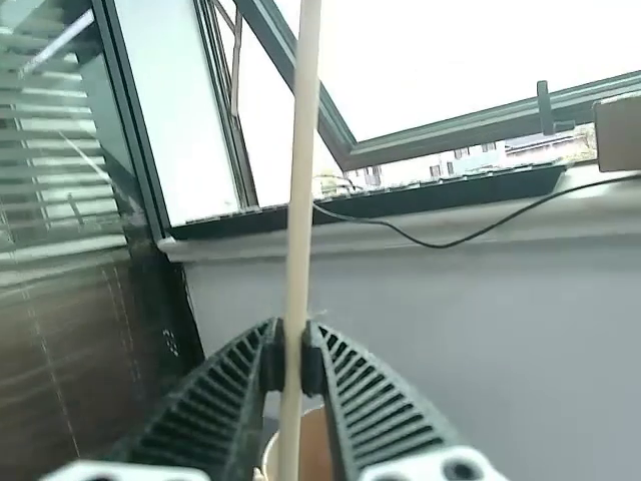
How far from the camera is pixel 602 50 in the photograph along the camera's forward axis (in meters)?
0.519

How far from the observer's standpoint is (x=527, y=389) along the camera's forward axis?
0.470 metres

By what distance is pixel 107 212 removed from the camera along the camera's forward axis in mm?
813

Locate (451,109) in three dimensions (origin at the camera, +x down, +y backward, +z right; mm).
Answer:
(-187, -645, 171)

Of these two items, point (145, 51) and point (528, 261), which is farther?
point (145, 51)

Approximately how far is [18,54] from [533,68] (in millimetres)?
790

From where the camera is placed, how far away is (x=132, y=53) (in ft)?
2.784

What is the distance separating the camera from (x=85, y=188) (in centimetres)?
79.2

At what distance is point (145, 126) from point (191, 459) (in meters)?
0.877

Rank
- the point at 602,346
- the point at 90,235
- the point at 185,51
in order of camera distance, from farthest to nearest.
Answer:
the point at 185,51, the point at 90,235, the point at 602,346

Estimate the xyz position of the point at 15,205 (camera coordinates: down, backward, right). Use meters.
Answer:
(-0.055, -0.708, -0.494)

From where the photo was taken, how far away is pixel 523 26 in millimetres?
563

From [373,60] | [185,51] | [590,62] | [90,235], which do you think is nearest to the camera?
[590,62]

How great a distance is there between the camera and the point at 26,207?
719 mm

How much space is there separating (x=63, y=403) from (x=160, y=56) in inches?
25.45

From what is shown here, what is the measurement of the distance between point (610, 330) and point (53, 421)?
76.8 centimetres

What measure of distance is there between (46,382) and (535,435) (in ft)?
2.274

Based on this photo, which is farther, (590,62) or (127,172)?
(127,172)

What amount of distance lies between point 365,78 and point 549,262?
42.8cm

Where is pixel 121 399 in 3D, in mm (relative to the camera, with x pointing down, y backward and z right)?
(272, -780, -360)

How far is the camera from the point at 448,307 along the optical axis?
0.510m

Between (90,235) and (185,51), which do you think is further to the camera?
(185,51)

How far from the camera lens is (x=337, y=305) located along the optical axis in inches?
23.99
